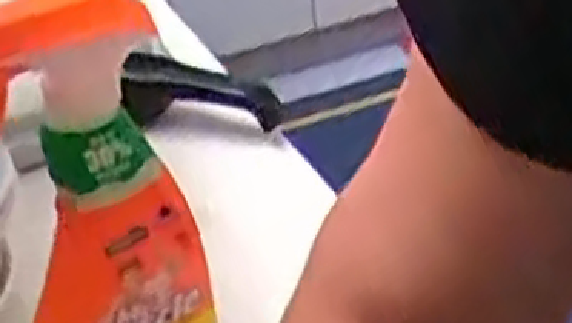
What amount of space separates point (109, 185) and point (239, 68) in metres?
2.004

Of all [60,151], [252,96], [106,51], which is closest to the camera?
[106,51]

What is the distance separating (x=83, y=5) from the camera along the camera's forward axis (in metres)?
0.489

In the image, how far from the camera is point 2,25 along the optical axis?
47.2cm

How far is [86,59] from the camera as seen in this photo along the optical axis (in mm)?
495

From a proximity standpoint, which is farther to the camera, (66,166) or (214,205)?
(214,205)

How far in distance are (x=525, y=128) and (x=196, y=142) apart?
0.583 meters

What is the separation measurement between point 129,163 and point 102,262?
0.053 metres

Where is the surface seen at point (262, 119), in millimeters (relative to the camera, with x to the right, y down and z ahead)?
(-19, -33, 872)

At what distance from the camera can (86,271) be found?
54.4cm

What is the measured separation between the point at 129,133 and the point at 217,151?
1.239 ft

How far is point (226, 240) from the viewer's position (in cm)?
90.9

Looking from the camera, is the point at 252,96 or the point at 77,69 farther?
the point at 252,96

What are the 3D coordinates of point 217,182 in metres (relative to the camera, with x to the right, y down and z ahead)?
(-0.055, 0.017, 0.899)

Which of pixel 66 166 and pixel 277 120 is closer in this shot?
pixel 66 166

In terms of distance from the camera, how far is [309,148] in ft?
2.960

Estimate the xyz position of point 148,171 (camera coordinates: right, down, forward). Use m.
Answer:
(-0.067, 0.005, 0.538)

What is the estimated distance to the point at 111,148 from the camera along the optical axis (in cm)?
51.9

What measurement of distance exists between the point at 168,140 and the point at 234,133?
0.054 meters

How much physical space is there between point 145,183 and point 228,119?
0.368 meters

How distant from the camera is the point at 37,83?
49.9 centimetres

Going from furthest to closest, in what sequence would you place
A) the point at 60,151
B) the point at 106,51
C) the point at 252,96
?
the point at 252,96 → the point at 60,151 → the point at 106,51

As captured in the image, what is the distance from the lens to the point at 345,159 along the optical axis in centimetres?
91.7
